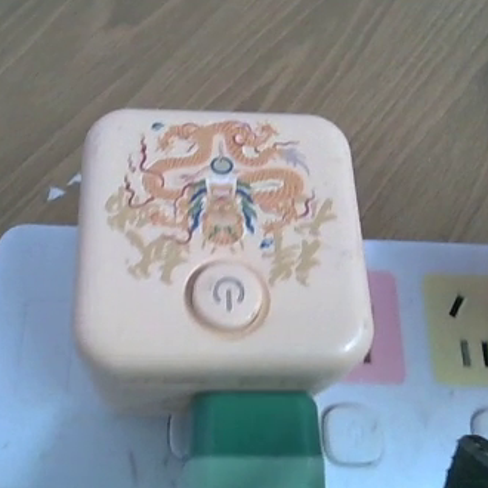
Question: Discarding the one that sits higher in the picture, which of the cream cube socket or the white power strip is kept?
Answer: the white power strip

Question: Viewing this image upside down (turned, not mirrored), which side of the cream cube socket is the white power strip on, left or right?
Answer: right

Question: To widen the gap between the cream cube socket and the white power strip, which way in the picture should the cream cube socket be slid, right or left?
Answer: right

